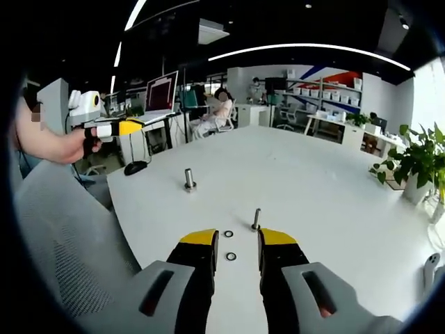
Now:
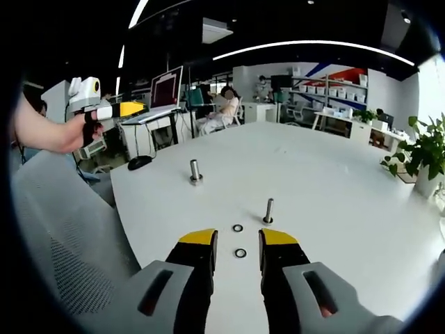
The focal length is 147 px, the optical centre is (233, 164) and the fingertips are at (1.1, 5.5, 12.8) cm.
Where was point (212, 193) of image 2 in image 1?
[205, 199]
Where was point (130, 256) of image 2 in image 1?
[130, 258]
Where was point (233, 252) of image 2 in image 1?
[225, 255]
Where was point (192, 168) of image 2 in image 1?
[187, 177]
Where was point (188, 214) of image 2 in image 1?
[183, 220]
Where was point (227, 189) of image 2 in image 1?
[219, 196]
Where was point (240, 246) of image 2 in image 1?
[231, 250]
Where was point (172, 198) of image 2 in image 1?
[168, 205]
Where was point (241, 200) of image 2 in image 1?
[232, 207]
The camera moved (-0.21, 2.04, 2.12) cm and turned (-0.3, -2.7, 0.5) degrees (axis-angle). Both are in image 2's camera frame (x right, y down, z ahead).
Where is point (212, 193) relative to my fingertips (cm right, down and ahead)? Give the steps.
Match in image 1: (205, 199)
Lens distortion: small
Corrected for the turn = (205, 199) rotated by (0.3, 2.7, -0.5) degrees = (212, 198)
Parallax in y = 198 - 193 = 5 px, too small to triangulate
Estimated depth: about 33.7 cm
Right of the camera: about -4.9 cm
Down from the camera: about 6.8 cm
From the fingertips = (right, down, depth) - fingertips = (-4.9, 6.8, 33.7) - (1.1, 5.5, 12.8) = (-6.0, 1.3, 20.9) cm
Between the fingers? no
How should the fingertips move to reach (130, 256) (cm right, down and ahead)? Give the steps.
Match in image 1: (130, 258)
Lens distortion: too large to triangulate
Estimated depth: about 17.8 cm
Right of the camera: about -18.7 cm
Down from the camera: about 16.7 cm
From the fingertips = (right, down, depth) - fingertips = (-18.7, 16.7, 17.8) - (1.1, 5.5, 12.8) = (-19.8, 11.2, 5.0) cm
Between the fingers? no
